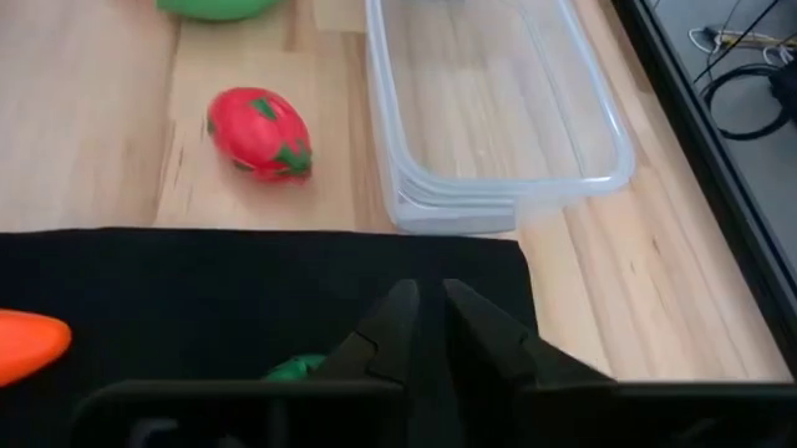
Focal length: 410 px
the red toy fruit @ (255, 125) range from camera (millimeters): 204
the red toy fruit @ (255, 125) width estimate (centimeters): 5.0
